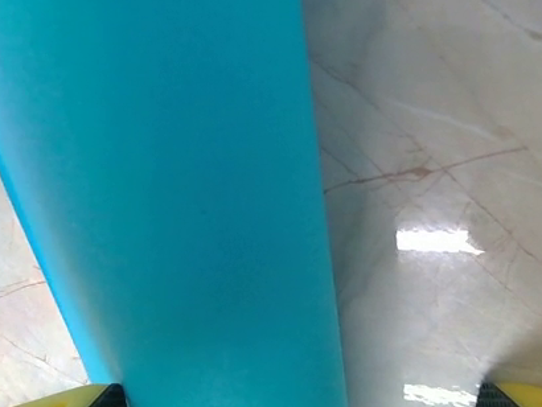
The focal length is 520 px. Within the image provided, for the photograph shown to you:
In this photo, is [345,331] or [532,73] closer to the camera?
[532,73]

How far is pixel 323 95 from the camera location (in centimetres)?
7.6

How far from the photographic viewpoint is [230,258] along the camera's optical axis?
0.082 metres

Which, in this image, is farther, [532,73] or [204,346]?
[204,346]

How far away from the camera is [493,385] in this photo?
0.083 m

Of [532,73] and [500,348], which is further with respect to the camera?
[500,348]

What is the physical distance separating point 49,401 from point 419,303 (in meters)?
0.061

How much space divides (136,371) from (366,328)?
43mm

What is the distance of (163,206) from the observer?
0.080 m

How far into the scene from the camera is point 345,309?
0.094m

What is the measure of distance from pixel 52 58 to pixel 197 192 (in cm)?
2.8

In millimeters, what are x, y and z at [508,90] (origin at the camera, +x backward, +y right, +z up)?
(-64, 30, 14)

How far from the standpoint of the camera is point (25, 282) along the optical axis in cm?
13.8

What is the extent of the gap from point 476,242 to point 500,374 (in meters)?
0.026

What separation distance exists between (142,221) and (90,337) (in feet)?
0.118

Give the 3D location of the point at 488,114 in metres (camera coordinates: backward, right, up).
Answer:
(-0.067, 0.028, 0.012)

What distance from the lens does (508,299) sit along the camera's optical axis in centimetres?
7.8

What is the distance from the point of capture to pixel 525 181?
0.069 metres

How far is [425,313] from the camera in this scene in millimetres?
86

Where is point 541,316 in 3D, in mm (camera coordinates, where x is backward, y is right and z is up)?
(-77, 41, -17)
